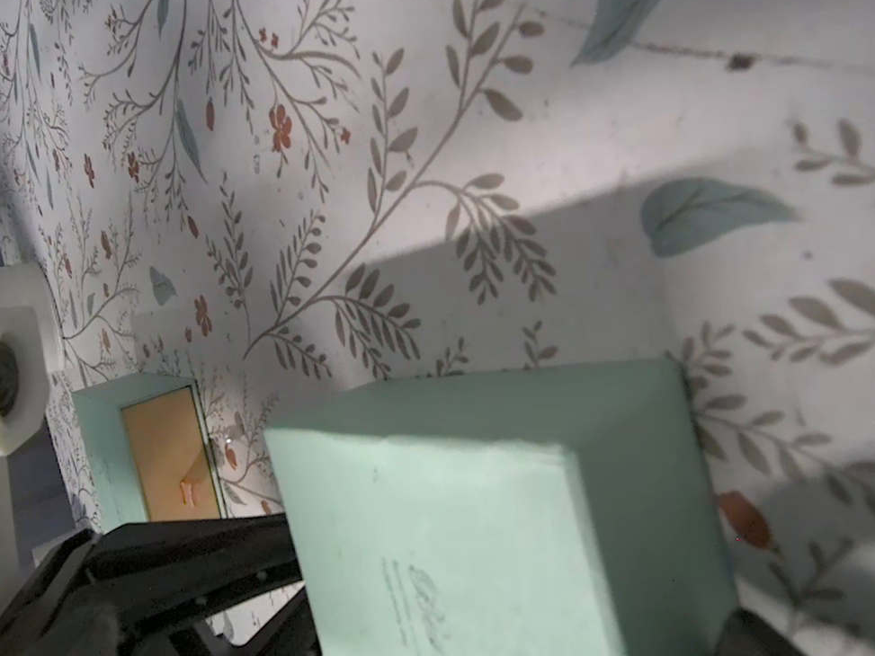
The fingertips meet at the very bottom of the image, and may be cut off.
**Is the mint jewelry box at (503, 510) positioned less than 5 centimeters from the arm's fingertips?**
yes

